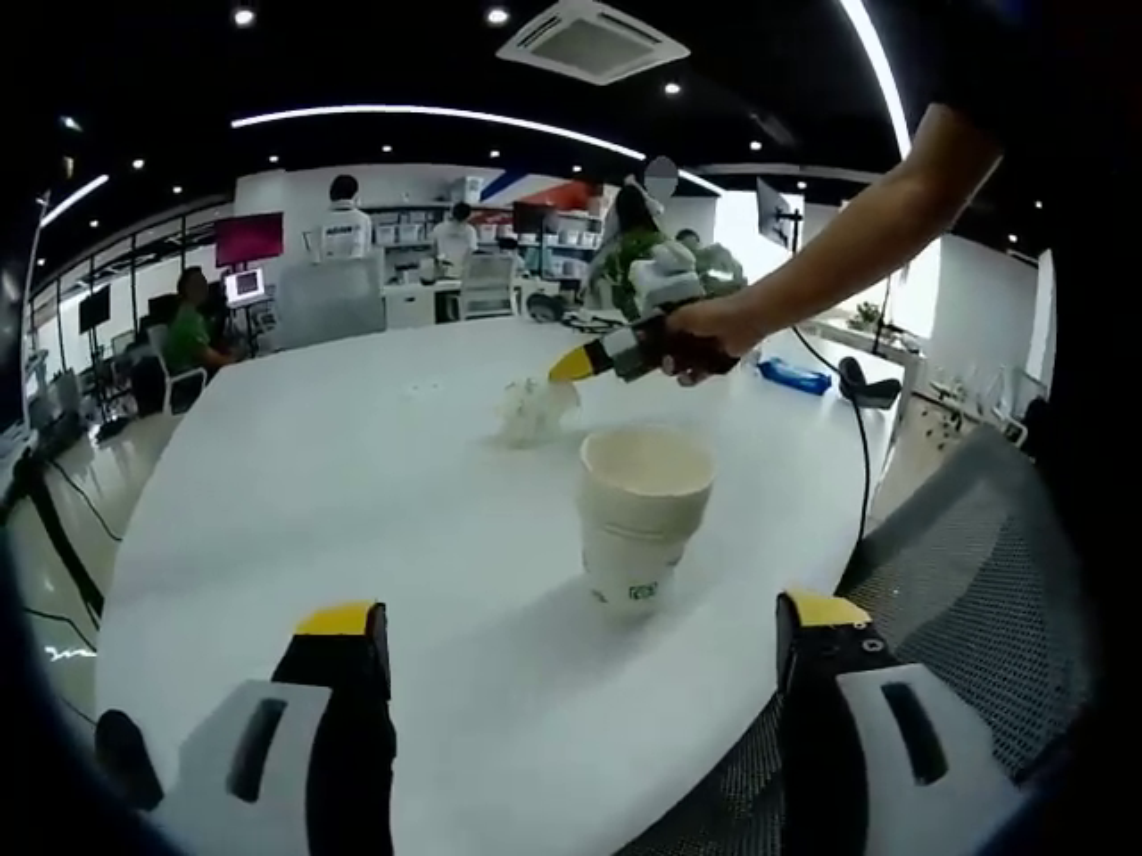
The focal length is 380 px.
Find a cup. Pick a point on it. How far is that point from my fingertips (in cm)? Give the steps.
Where the fingertips would meet: at (572, 571), depth ≈ 12.4 cm
Cup: at (648, 473), depth ≈ 22.3 cm
Ahead = object depth - fingertip depth = 22.3 - 12.4 = 9.9 cm
Right of the fingertips ≈ 4.4 cm
Down from the fingertips ≈ -2.2 cm
Total distance = sqrt(ahead^2 + right^2 + down^2) = sqrt(9.9^2 + 4.4^2 + (-2.2)^2) = 11.1 cm
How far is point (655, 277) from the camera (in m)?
0.370
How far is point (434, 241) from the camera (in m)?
3.608
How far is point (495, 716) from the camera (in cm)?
15.4
